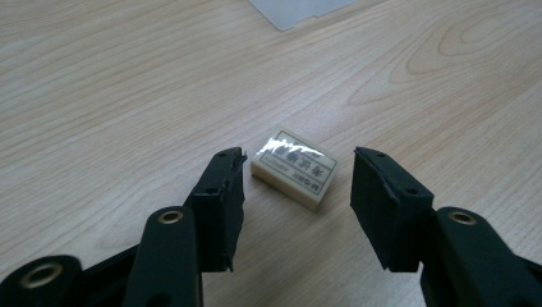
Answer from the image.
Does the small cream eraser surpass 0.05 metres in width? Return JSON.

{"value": false}

